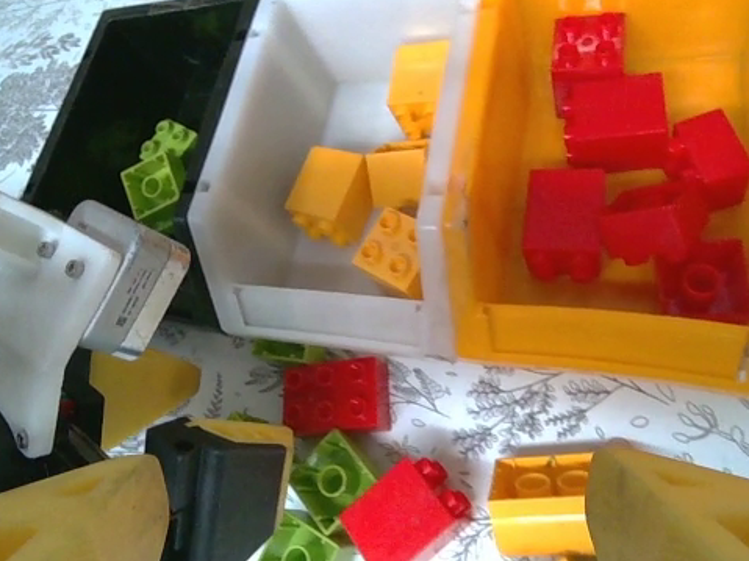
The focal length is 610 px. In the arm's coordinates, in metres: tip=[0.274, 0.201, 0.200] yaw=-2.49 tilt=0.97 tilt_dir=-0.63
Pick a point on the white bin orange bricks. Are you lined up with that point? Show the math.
White bin orange bricks: at (365, 202)
Going straight down, the gripper lands at: (534, 522)
Gap right in the image ≈ -0.069 m
Gap up in the image ≈ 0.157 m
Image right, in the arm's axes = (cos(yaw), sin(yaw)) = (cos(-2.49), sin(-2.49)) = (-0.795, -0.606)
Image up, in the arm's axes = (-sin(yaw), cos(yaw)) = (0.606, -0.795)
Move = gap right × image right + gap up × image up = -0.069 × (-0.795, -0.606) + 0.157 × (0.606, -0.795) = (0.150, -0.083) m
New position = tip + move = (0.274, 0.201) + (0.150, -0.083) = (0.424, 0.118) m
Distance to move = √(0.150² + (-0.083)²) = 0.171 m
Lined up (within 0.02 m)? 0.171 ≥ 0.02, so no
